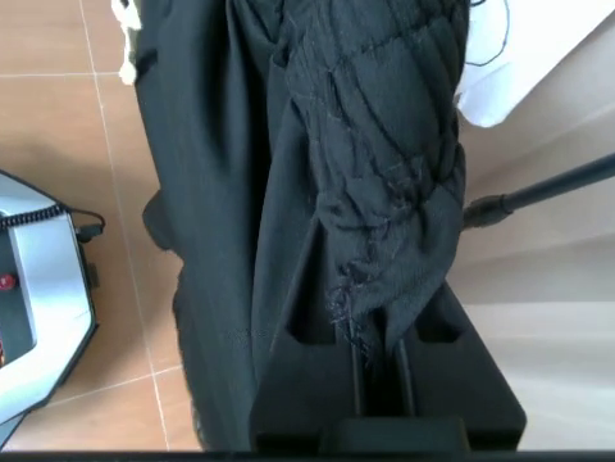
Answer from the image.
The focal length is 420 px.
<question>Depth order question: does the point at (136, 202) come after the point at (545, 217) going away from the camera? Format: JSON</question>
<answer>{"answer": true}</answer>
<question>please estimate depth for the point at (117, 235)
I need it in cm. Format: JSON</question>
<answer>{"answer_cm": 108.5}</answer>
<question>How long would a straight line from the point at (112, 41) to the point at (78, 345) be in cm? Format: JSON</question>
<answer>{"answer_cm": 85.7}</answer>
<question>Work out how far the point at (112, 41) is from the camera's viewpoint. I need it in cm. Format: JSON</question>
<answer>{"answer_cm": 118.9}</answer>
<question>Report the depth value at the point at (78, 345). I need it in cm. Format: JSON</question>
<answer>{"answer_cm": 78.0}</answer>
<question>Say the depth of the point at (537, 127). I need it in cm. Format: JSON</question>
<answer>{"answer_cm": 82.3}</answer>
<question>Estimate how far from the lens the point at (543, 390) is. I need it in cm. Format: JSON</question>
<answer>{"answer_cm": 92.4}</answer>
